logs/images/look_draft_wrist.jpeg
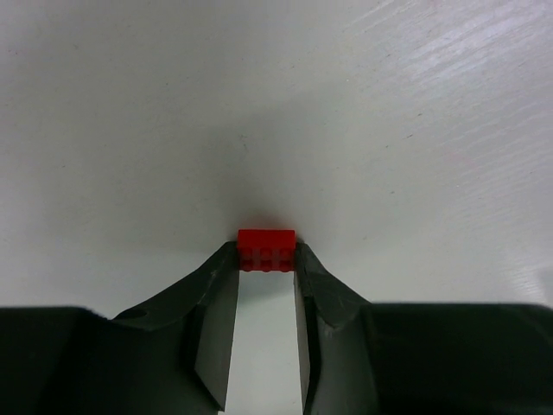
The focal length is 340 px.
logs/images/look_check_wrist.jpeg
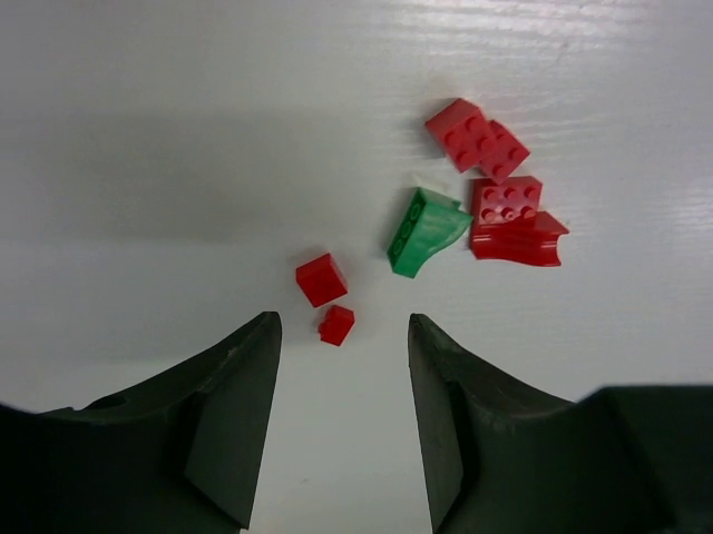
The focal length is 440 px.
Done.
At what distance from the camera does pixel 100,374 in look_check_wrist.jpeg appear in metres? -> 0.20
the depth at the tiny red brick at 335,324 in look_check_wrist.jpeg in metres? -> 0.19
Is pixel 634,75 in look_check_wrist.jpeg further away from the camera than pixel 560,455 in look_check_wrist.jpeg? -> Yes
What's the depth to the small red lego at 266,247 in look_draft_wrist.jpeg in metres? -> 0.14
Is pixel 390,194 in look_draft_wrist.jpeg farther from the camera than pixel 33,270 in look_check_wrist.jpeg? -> No
